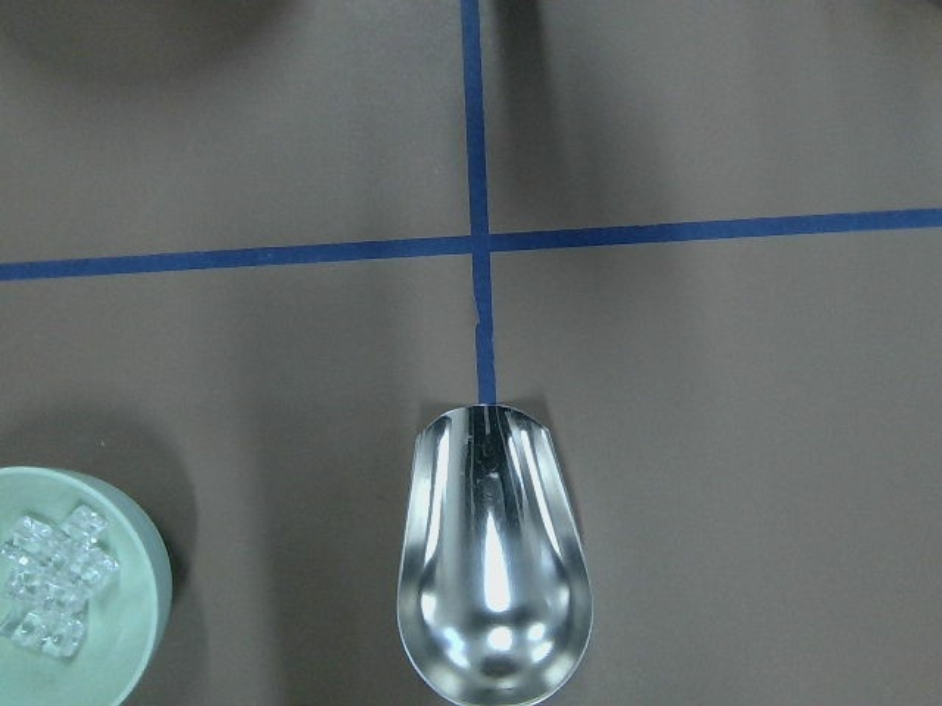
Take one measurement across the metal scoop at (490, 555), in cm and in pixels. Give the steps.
Actual size ≈ 9.4 cm
Endpoints: (402, 555), (582, 555)
Size in the image = 582 − 402 = 180 px
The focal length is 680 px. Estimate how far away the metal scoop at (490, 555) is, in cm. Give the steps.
Distance from the camera = focal length × actual size / size in the image = 680 × 9.4 / 180 = 35.5 cm
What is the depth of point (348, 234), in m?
0.38
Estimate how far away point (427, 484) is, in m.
0.36
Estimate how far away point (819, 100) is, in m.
0.37
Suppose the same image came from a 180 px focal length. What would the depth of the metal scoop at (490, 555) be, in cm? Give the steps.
Distance from the camera = focal length × actual size / size in the image = 180 × 9.4 / 180 = 9.4 cm
